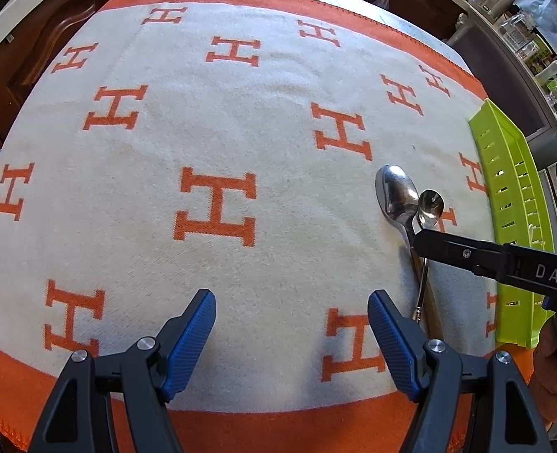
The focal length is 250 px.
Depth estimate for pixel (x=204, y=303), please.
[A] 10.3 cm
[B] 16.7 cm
[A] 10.3 cm
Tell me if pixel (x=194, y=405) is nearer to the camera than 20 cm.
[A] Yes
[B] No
[A] Yes
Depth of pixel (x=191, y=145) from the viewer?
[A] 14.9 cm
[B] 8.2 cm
[A] 14.9 cm
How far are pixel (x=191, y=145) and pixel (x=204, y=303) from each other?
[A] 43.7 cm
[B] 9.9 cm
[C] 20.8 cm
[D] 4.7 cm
[B] 9.9 cm
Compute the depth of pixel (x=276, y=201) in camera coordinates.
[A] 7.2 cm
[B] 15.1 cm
[B] 15.1 cm
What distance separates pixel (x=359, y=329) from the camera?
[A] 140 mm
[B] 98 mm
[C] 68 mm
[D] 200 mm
[A] 140 mm
